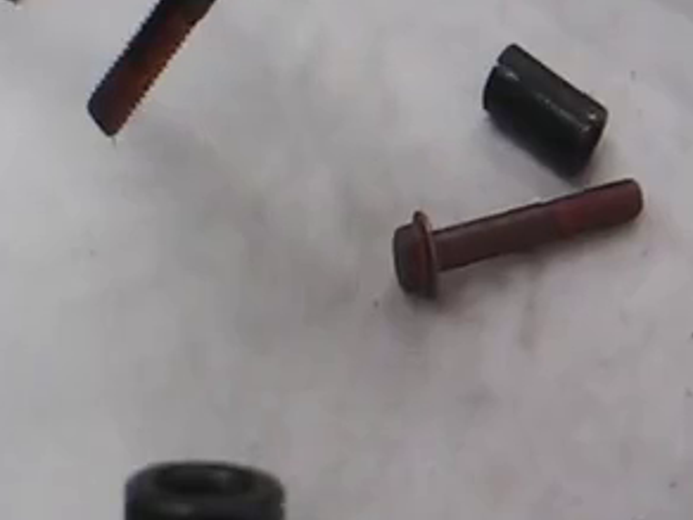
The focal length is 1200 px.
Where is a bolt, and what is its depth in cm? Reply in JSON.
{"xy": [428, 250], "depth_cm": 32.3}
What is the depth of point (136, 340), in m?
0.336
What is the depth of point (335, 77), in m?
0.367
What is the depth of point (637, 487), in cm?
29.7
